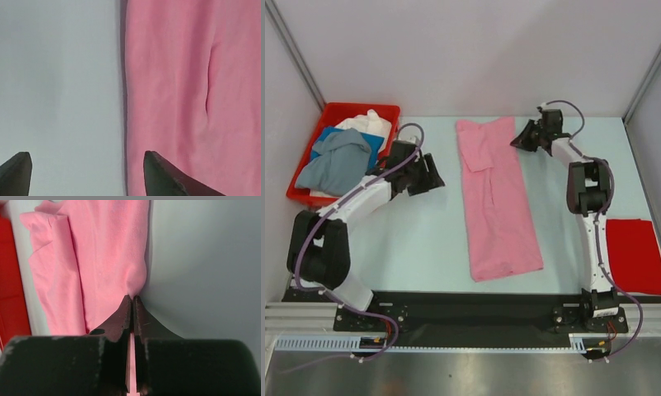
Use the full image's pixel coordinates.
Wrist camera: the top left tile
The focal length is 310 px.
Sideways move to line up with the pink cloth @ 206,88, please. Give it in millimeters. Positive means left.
-117
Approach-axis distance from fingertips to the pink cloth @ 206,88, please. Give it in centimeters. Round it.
13
